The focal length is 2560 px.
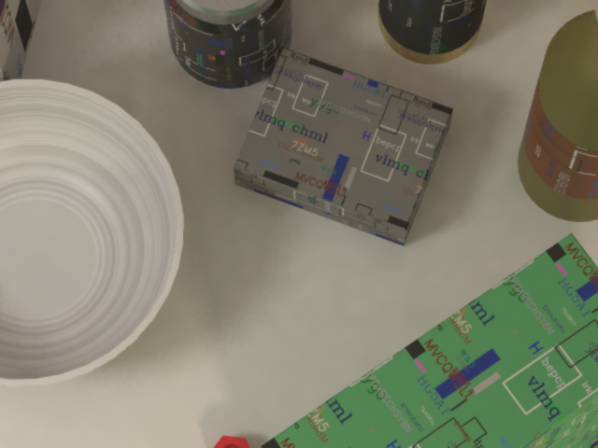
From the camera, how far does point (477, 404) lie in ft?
3.364

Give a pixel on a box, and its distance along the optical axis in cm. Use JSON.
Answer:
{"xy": [343, 146], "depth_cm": 124.0}

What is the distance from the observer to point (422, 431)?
1.022 metres

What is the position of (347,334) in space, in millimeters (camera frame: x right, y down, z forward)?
(23, 54, 1244)

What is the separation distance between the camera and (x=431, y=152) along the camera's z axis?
123.9 centimetres

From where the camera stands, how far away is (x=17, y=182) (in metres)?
1.260

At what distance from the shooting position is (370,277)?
1252mm

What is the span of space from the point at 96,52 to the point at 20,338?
152mm

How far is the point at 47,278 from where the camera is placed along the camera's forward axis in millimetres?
1248

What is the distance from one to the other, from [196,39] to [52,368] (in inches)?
6.69

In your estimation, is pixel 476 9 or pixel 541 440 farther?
pixel 476 9

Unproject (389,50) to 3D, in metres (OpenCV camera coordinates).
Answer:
(0.045, -0.087, 1.284)

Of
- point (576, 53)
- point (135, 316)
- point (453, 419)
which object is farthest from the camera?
point (135, 316)

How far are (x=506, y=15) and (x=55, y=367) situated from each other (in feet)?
0.950

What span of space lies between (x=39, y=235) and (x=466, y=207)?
0.689 feet

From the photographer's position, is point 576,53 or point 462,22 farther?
point 462,22

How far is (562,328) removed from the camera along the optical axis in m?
1.034

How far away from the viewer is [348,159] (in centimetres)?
123.8
